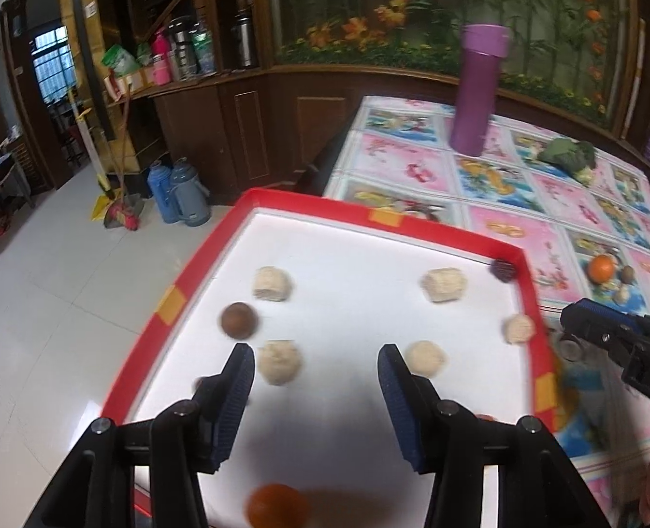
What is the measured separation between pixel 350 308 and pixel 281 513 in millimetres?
143

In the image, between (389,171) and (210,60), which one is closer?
(389,171)

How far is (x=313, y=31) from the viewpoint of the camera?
106.3cm

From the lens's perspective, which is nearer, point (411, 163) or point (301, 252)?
point (301, 252)

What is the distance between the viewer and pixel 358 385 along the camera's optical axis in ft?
0.563

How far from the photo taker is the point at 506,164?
1.346ft

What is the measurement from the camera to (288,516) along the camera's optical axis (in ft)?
0.330

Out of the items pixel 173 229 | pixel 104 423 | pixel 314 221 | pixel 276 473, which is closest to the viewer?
pixel 104 423

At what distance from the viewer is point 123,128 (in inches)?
54.15

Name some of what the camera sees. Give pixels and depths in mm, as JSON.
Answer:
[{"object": "red-rimmed white tray", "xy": [459, 236], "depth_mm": 244}, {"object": "orange", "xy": [277, 509], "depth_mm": 102}, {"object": "dark date", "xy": [503, 269], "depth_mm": 231}, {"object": "brown ball", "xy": [238, 320], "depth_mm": 179}]

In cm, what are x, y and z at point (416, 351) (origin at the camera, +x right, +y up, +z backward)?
(5.7, -5.4, -17.3)

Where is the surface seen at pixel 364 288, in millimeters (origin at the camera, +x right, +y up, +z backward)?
(30, -19, -224)

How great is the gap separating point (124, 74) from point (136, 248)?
1.039 meters

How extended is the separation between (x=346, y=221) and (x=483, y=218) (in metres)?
0.168

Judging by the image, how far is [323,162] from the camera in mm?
385

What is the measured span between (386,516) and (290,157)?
5.186 feet

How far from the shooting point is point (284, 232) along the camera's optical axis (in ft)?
0.873

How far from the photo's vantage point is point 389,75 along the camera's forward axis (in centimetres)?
107.4
